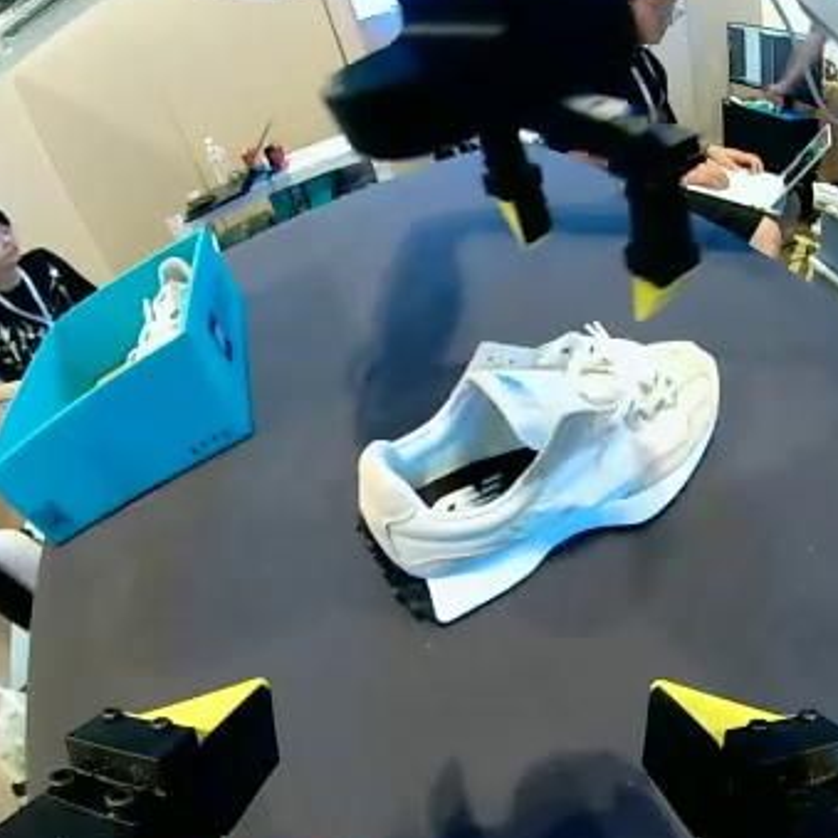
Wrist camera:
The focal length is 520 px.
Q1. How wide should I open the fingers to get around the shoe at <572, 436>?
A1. 0.134 m

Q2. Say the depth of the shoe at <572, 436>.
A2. 0.289 m

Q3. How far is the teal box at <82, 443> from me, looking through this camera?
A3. 0.423 m

